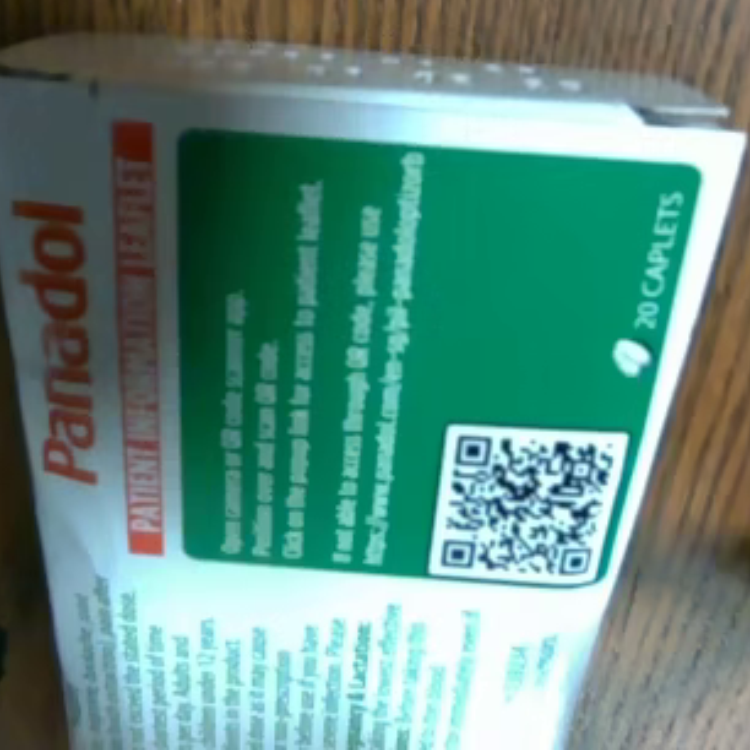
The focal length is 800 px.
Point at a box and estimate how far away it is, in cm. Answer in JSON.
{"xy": [354, 256], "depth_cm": 5.3}
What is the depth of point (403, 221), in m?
0.05
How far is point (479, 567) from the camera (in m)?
0.06
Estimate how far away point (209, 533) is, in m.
0.06
